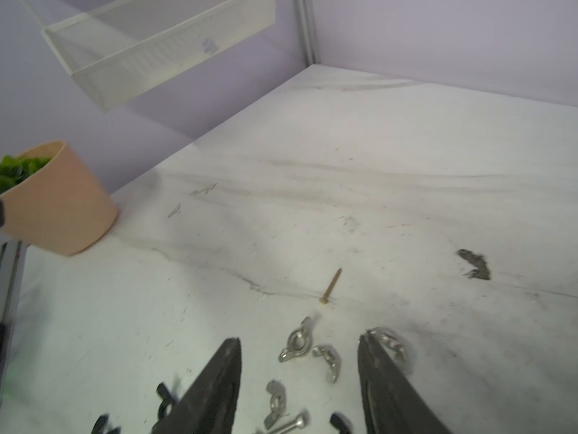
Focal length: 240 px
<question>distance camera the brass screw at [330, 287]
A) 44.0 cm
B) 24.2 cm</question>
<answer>B)</answer>
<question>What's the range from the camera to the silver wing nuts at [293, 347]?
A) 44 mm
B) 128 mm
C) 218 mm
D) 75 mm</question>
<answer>C)</answer>
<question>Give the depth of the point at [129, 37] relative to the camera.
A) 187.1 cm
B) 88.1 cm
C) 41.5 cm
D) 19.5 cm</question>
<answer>C)</answer>
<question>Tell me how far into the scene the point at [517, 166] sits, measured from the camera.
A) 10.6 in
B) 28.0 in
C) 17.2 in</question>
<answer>A)</answer>
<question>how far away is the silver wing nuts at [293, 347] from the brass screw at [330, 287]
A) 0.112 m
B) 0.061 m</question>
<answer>B)</answer>
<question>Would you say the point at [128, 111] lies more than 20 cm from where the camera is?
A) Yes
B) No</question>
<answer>A)</answer>
